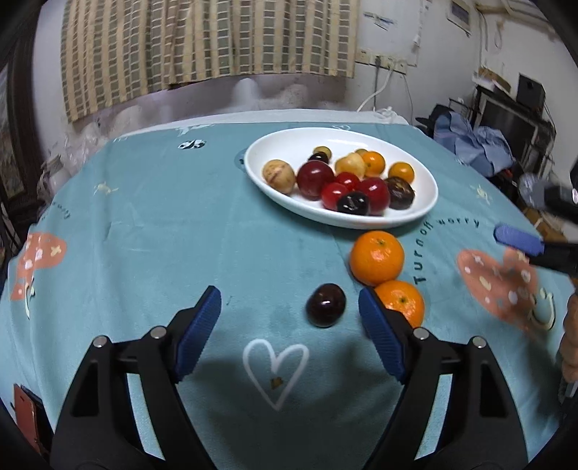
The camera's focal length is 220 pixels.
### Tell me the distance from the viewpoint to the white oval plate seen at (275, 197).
20.4 centimetres

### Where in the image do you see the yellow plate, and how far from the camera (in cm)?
not in this picture

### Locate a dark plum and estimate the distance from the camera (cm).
(326, 306), 13.5 centimetres

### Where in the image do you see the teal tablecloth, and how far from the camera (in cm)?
(145, 224), 21.1 centimetres

